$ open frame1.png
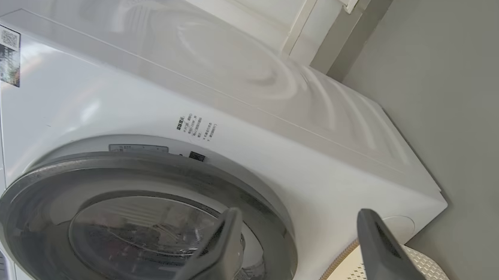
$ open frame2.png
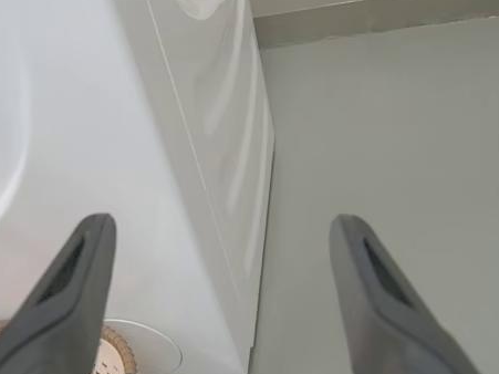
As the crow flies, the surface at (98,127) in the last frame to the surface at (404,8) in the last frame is 94 cm.
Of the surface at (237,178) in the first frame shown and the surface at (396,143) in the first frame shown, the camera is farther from the surface at (396,143) in the first frame shown.
